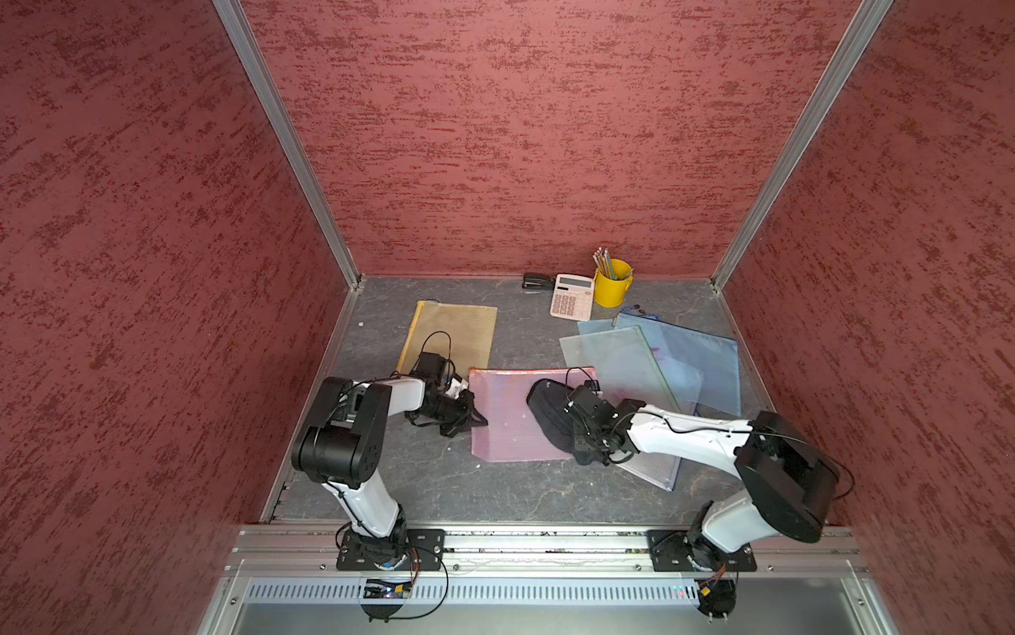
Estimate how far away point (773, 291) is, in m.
1.015
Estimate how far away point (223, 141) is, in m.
0.721
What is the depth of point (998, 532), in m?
0.540
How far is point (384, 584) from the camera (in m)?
0.742
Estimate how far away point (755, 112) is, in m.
0.871
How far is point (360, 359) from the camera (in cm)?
104.6
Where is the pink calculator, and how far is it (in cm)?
(573, 299), 115.3 cm
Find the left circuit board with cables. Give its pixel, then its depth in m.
(372, 589), 0.734 m
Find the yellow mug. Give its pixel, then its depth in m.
(610, 293), 1.113 m
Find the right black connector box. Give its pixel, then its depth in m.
(719, 595), 0.714 m
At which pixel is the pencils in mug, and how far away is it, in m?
(601, 256), 1.055 m
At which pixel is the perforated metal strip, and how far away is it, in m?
(498, 591), 0.716 m
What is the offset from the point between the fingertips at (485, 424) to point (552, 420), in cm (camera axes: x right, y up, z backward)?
16.2, 1.2, 0.6
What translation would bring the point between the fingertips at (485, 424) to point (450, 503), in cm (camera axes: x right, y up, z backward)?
-6.4, -13.5, 11.0
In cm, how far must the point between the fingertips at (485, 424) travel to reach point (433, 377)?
20.3
